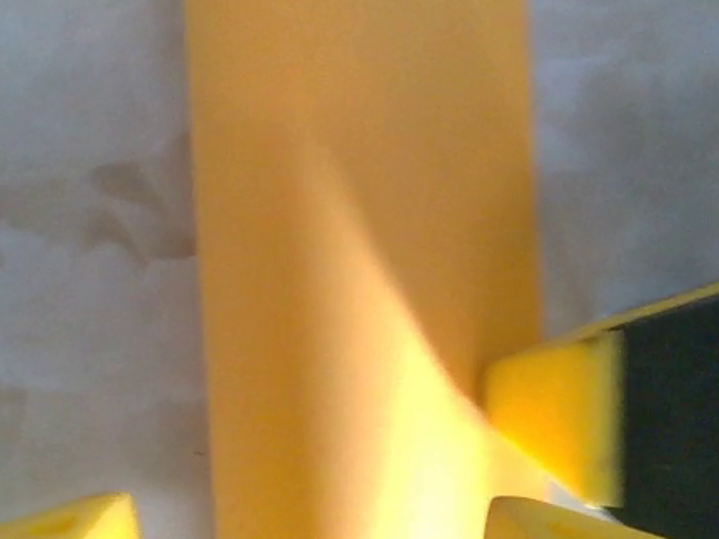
depth reading for point (266,297)	137 mm
depth reading for point (64,0)	123 mm
depth reading for point (117,45)	127 mm
depth reading for point (356,99)	146 mm
depth reading for point (287,247)	139 mm
depth reading for point (381,377)	147 mm
distance camera to point (659,324)	118 mm
distance point (381,377) to point (356,99)	62 mm
